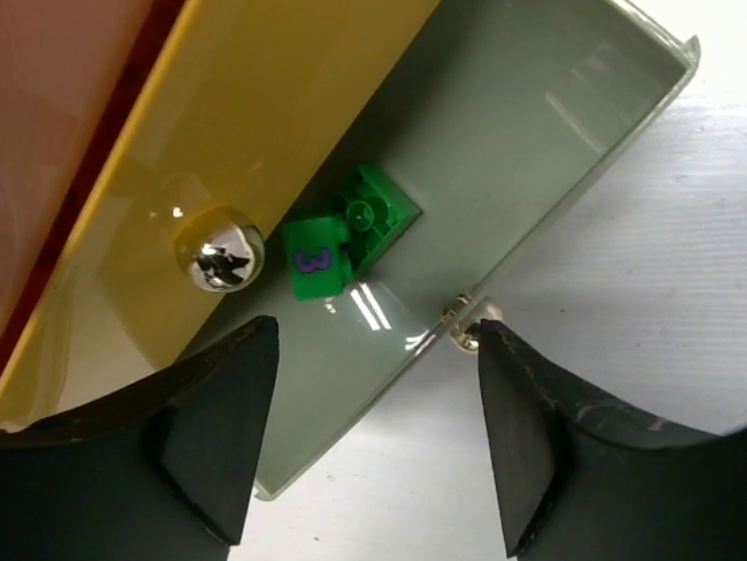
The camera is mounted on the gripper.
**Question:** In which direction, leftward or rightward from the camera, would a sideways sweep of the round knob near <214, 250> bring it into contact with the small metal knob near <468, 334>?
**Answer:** Rightward

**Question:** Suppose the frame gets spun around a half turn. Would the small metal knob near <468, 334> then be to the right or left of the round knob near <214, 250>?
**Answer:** Left

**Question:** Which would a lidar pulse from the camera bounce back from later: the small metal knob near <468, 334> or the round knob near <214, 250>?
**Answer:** The small metal knob

